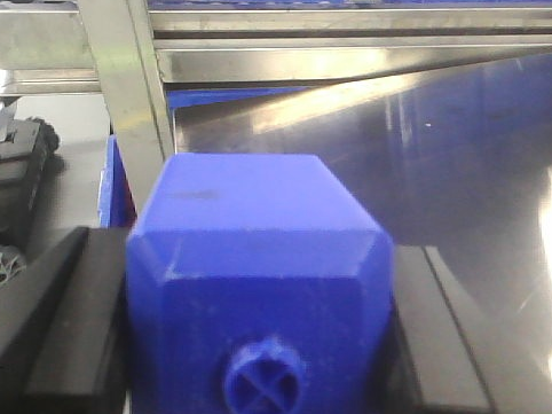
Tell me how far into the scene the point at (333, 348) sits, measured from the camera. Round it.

The point at (333, 348) sits about 0.08 metres away.

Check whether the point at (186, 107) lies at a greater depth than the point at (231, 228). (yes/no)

Yes.

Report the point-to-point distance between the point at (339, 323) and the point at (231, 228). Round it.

Approximately 0.02 metres.

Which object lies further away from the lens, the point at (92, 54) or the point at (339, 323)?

the point at (92, 54)

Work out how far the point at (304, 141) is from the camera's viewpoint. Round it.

Depth: 0.57 metres.

